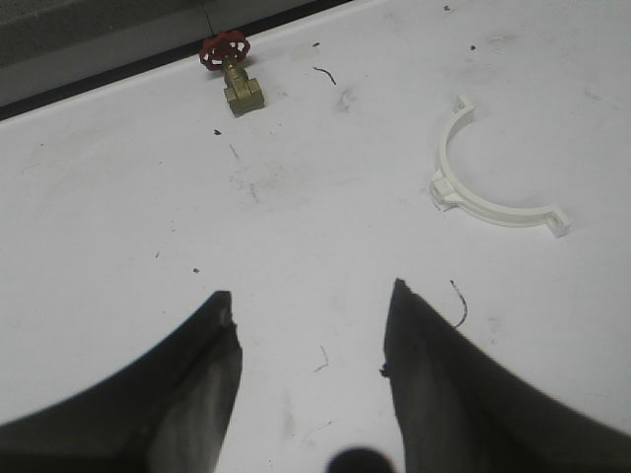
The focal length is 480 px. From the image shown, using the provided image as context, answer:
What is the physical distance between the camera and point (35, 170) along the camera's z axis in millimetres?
457

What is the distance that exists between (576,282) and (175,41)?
43.7 centimetres

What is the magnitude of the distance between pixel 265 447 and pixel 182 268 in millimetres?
152

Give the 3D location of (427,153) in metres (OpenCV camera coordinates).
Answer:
(0.098, -0.054, 0.429)

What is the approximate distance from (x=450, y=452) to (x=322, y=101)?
418mm

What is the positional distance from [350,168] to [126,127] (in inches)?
8.84

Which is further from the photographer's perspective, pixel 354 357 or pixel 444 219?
pixel 444 219

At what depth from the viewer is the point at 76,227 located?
1.386 ft

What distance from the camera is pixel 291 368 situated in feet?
1.142

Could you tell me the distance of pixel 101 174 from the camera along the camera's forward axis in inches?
17.67

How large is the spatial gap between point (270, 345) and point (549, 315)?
0.664 ft

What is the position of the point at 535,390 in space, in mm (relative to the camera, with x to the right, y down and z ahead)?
(34, 27, 75)

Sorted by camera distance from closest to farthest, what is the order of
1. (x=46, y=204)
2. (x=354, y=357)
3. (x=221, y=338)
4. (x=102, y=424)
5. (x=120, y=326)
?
(x=102, y=424) < (x=221, y=338) < (x=354, y=357) < (x=120, y=326) < (x=46, y=204)

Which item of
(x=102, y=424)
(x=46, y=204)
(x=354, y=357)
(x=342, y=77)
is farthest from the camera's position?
(x=342, y=77)

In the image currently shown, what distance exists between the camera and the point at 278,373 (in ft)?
1.137

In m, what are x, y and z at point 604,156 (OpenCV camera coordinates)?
(0.241, -0.049, 0.408)

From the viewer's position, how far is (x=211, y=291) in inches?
14.99

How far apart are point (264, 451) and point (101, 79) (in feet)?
1.317

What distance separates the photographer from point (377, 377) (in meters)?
0.339

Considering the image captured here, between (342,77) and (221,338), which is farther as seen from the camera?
(342,77)

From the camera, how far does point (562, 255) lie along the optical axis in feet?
1.214

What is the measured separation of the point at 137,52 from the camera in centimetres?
50.2
